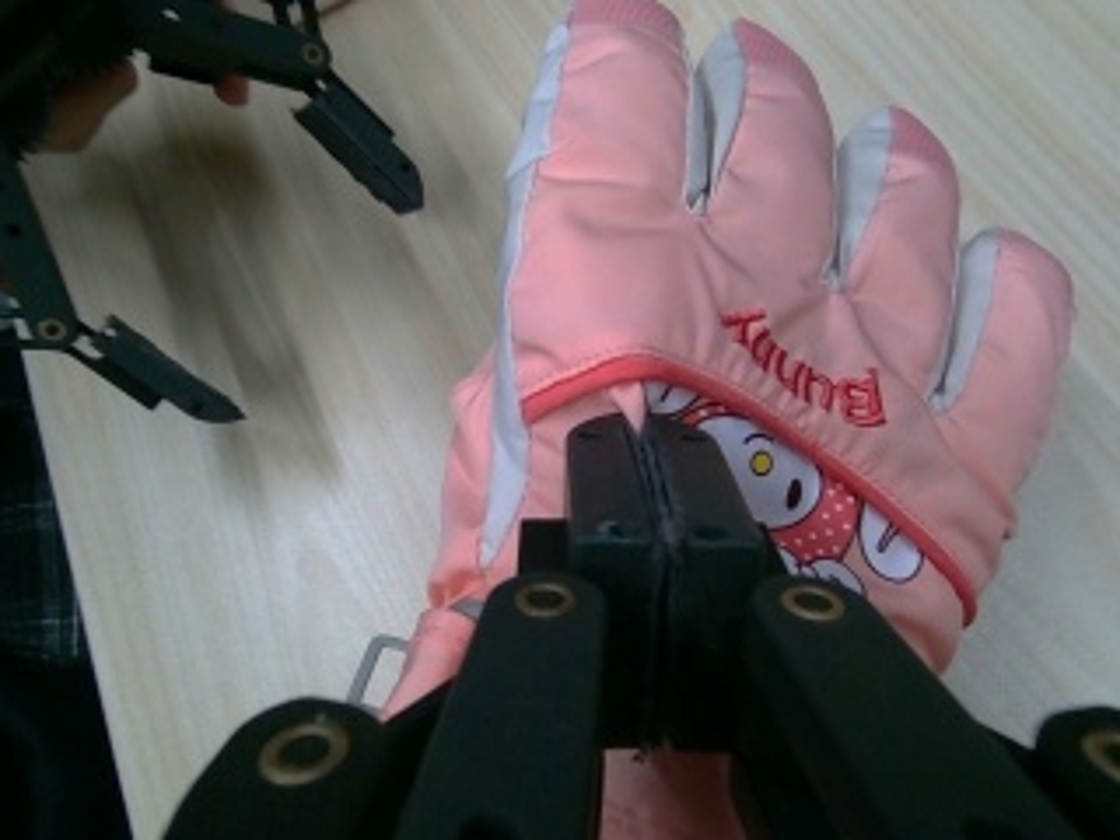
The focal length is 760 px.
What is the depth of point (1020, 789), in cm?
4.9
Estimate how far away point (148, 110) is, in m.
0.29
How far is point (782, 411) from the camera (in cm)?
11.7
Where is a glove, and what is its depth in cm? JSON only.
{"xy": [747, 292], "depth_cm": 12.7}
